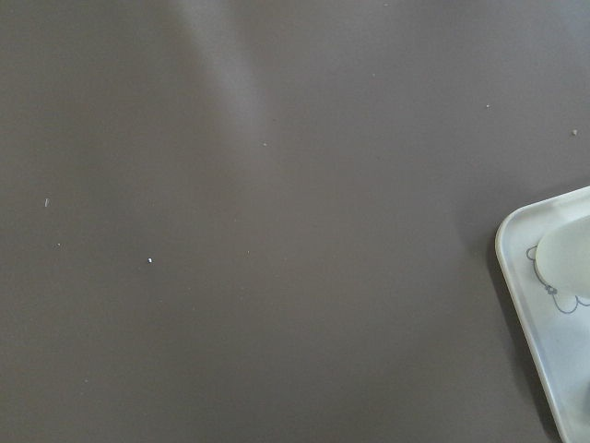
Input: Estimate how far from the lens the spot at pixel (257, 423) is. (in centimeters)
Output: That's 34.7cm.
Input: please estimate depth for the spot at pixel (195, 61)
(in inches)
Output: It's about 14.9in away.
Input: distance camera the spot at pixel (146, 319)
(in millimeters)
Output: About 352mm from the camera.
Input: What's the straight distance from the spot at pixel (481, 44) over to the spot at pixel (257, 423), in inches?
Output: 15.1in or so.
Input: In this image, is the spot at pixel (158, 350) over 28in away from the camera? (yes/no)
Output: No.
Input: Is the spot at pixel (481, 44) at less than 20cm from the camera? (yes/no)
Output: No.
